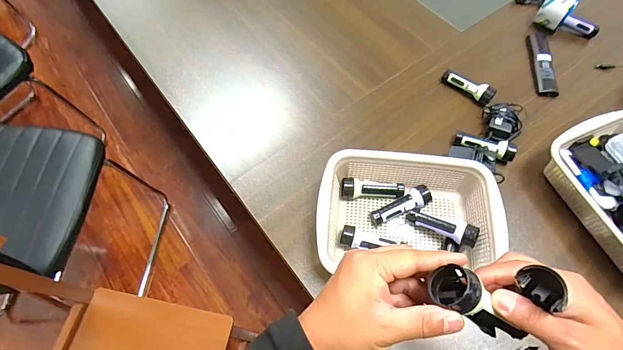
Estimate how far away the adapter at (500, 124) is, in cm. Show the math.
Endpoints: (482, 121), (522, 121)
Actual size ≈ 7.2 cm
Size in the image = 522 − 482 = 40 px
Focal length ≈ 360 px
Distance = focal length × actual size ÷ size in the image = 360 × 7.2 ÷ 40 = 64.8 cm
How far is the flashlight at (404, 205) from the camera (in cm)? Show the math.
Endpoints: (372, 222), (430, 191)
Actual size ≈ 10.7 cm
Size in the image = √((430 − 372)² + (222 − 191)²) = 66 px
Distance = focal length × actual size ÷ size in the image = 360 × 10.7 ÷ 66 = 58.4 cm
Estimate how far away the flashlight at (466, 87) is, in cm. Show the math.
Endpoints: (444, 71), (491, 99)
Actual size ≈ 10.6 cm
Size in the image = √((491 − 444)² + (99 − 71)²) = 55 px
Distance = focal length × actual size ÷ size in the image = 360 × 10.6 ÷ 55 = 69.4 cm
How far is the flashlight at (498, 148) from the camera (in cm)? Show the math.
Endpoints: (455, 134), (515, 155)
Actual size ≈ 11.3 cm
Size in the image = √((515 − 455)² + (155 − 134)²) = 64 px
Distance = focal length × actual size ÷ size in the image = 360 × 11.3 ÷ 64 = 63.6 cm
